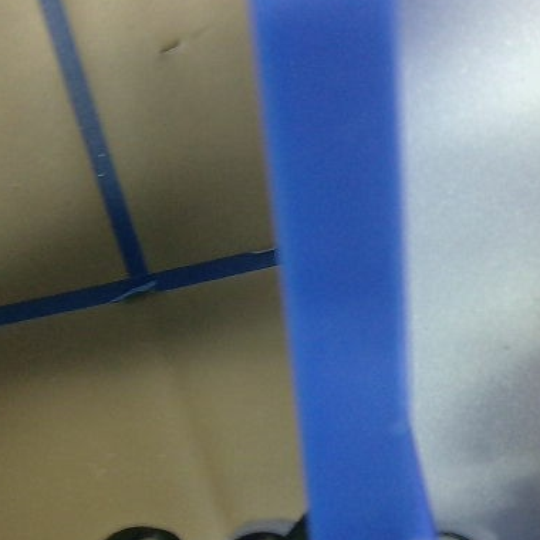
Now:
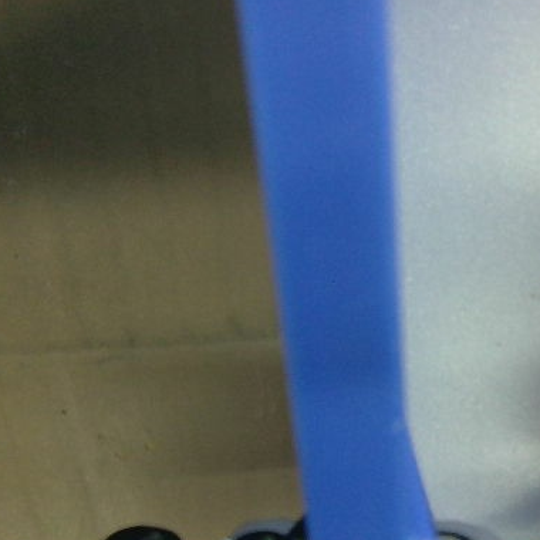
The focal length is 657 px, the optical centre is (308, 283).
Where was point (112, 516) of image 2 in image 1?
out of view
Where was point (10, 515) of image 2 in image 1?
out of view
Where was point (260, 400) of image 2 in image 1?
out of view
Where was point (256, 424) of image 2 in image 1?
out of view
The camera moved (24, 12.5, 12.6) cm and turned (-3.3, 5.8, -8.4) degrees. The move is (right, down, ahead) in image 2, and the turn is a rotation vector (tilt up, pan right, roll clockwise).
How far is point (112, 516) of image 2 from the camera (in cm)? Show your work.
Match in image 1: out of view, so can't triangulate
Depth: about 30.6 cm
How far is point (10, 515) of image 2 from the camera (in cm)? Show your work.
Match in image 1: out of view, so can't triangulate
Depth: about 30.4 cm
